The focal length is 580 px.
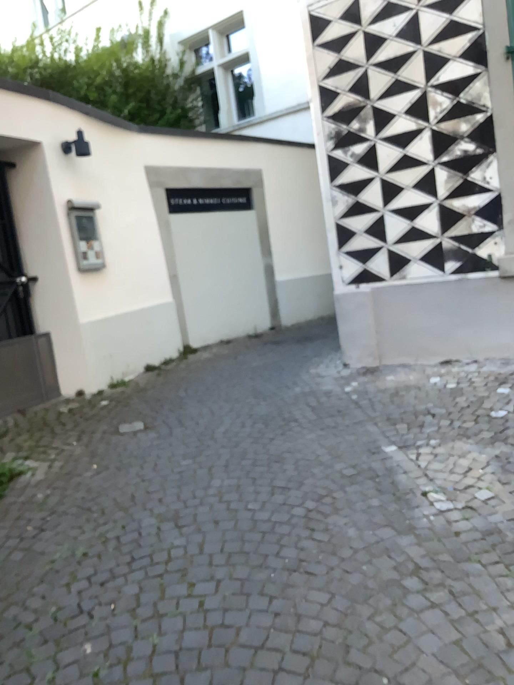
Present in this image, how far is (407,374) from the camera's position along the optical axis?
4.36 meters

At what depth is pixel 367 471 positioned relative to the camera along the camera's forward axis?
9.65 ft

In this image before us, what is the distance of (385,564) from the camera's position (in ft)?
7.02

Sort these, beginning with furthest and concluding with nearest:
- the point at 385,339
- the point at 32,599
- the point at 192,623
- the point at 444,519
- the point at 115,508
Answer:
the point at 385,339 > the point at 115,508 > the point at 444,519 > the point at 32,599 > the point at 192,623

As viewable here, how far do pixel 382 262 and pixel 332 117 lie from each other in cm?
121

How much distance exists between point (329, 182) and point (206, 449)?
248 centimetres

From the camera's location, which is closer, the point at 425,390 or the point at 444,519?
the point at 444,519

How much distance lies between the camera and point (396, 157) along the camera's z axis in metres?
4.32

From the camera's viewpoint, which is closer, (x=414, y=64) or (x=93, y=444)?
(x=93, y=444)

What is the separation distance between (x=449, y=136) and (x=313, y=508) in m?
2.85

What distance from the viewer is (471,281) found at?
4203 millimetres

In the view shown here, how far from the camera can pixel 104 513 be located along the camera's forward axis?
2.74m

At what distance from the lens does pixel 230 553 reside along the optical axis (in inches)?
90.2

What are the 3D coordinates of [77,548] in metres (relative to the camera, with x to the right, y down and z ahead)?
(-0.75, 0.90, 2.45)

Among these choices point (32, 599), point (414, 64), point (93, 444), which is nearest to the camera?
point (32, 599)

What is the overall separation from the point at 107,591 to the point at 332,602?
2.70 ft

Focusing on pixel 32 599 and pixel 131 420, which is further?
pixel 131 420

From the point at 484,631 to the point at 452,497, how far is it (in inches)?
32.4

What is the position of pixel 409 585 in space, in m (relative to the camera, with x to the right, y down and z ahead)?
(0.53, 0.87, 2.01)

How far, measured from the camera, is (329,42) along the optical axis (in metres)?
4.48

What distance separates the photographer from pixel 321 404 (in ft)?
13.4

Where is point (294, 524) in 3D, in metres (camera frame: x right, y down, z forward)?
(0.17, 0.81, 2.48)

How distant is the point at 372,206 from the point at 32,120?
2.84 meters
